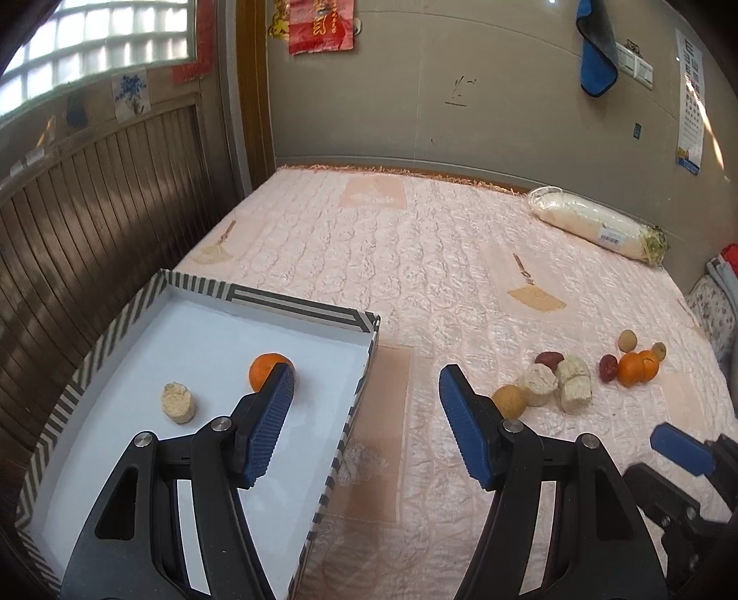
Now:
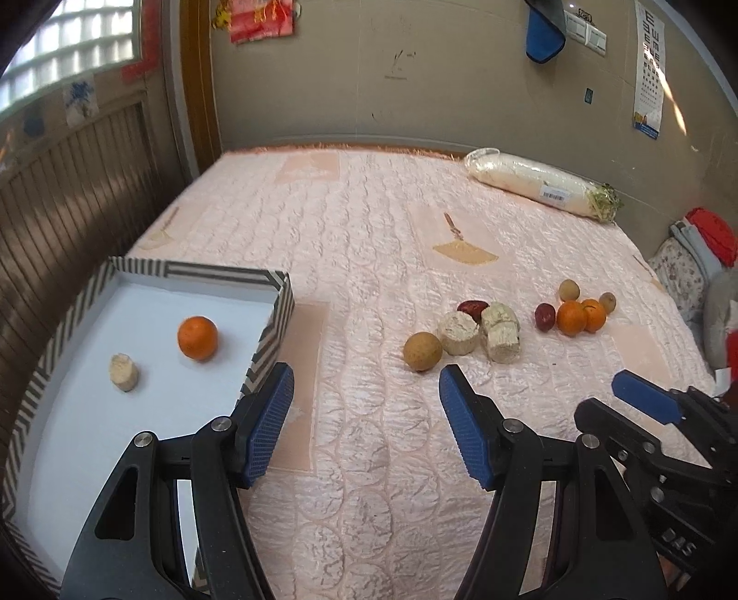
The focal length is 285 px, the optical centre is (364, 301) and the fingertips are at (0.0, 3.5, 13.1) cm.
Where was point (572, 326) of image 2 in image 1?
[632, 378]
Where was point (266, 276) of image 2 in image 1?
[354, 316]
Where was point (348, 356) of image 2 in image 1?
[436, 405]
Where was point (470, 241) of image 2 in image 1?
[540, 286]
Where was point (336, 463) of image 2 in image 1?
[423, 515]
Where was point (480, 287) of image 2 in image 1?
[552, 336]
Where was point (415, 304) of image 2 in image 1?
[496, 352]
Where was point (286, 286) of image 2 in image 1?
[377, 330]
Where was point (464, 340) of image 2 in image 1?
[545, 393]
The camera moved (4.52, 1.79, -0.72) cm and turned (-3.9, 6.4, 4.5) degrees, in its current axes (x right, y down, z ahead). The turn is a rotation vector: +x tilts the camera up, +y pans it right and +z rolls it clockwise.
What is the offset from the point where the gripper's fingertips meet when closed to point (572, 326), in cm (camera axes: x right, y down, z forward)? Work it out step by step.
Match in image 1: (632, 378)
Lens distortion: too large to triangulate
Depth ≈ 20.9 cm
Right of the camera ≈ 19.0 cm
Down from the camera ≈ 2.3 cm
Offset = (right, down, depth) - fingertips = (19.0, 2.3, 20.9) - (0.0, 3.5, 13.1) = (19.0, -1.2, 7.8) cm
Between the fingers? no
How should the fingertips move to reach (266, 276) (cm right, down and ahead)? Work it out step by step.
Match in image 1: (354, 316)
Lens distortion: too large to triangulate
Depth ≈ 21.5 cm
Right of the camera ≈ -7.8 cm
Down from the camera ≈ -2.0 cm
Offset = (right, down, depth) - fingertips = (-7.8, -2.0, 21.5) - (0.0, 3.5, 13.1) = (-7.8, -5.5, 8.4) cm
Between the fingers? no
